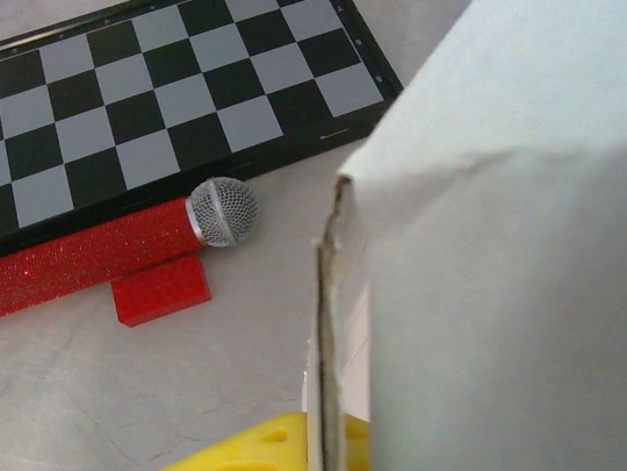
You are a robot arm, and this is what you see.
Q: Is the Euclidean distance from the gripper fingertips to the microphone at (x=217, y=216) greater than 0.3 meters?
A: No
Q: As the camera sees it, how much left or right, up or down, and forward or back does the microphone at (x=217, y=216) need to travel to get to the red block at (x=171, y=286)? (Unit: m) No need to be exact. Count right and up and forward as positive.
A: (-0.03, -0.05, 0.01)
